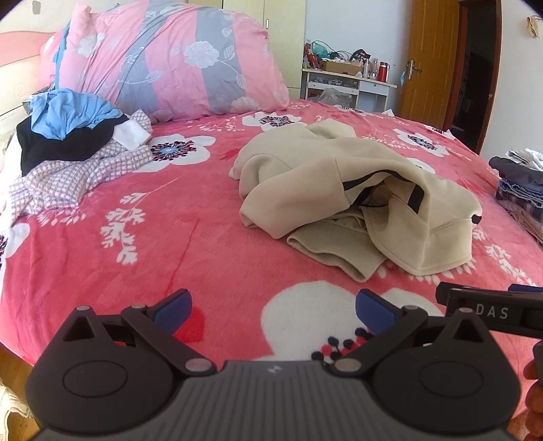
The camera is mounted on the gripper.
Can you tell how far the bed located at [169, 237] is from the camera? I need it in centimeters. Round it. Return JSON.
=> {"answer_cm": 32}
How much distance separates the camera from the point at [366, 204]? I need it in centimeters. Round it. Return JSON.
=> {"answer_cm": 30}
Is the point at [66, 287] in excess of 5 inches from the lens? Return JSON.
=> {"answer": true}
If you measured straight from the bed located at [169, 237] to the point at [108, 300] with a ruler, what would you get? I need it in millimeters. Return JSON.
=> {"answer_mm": 121}
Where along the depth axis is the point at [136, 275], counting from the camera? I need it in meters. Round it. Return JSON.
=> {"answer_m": 0.26}
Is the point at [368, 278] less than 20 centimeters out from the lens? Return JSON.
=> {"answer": false}
